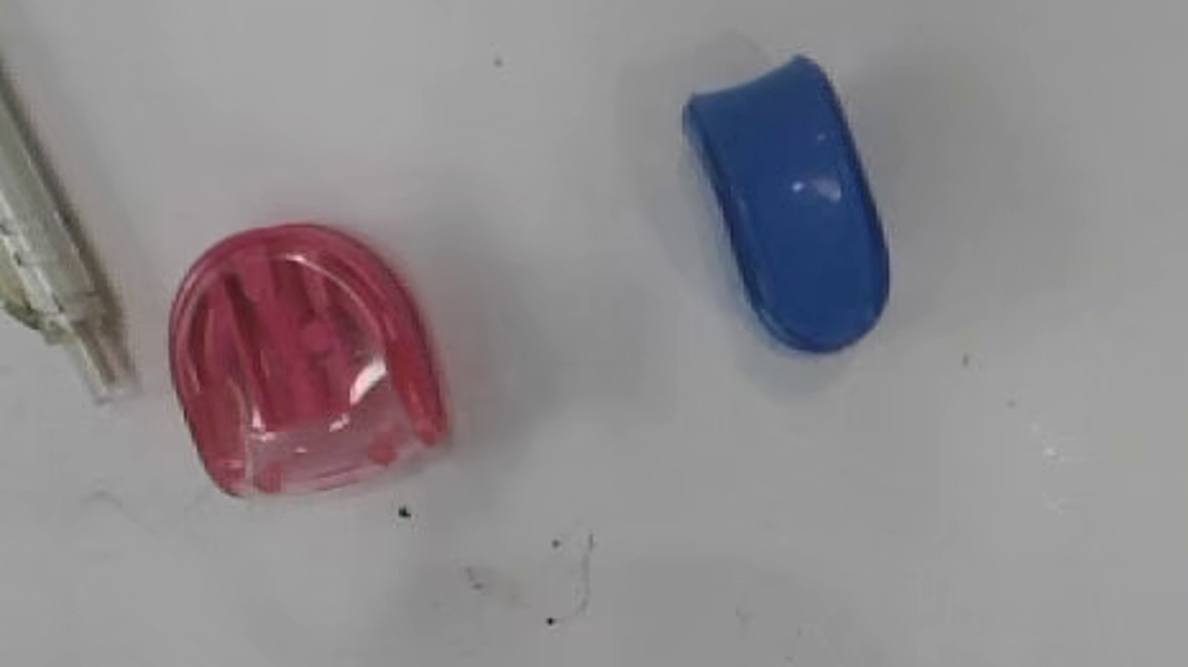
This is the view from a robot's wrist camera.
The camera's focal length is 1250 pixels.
Operator: How far does the camera sit from the blue pencil sharpener at (x=788, y=195) in centimeters? Answer in a sentence.
Robot: The camera is 16.2cm from the blue pencil sharpener at (x=788, y=195).
Operator: width of the blue pencil sharpener at (x=788, y=195) in centimeters? Tell me briefly.
Robot: Around 1.9cm, I'd say.
